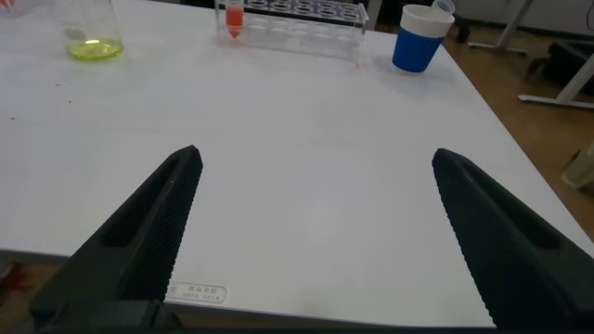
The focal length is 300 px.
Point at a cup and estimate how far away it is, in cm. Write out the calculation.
Location: (423, 28)
Edge pixels: (398, 34), (440, 43)
Span in the image = √((440 − 398)² + (43 − 34)²) = 43 px
True span ≈ 6.5 cm
Depth = focal length × true span ÷ span in the image = 300 × 6.5 ÷ 43 = 45.3 cm
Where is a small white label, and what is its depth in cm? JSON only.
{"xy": [187, 291], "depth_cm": 21.6}
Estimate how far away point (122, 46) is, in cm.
44.4
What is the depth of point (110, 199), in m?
0.264
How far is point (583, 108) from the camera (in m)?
2.102
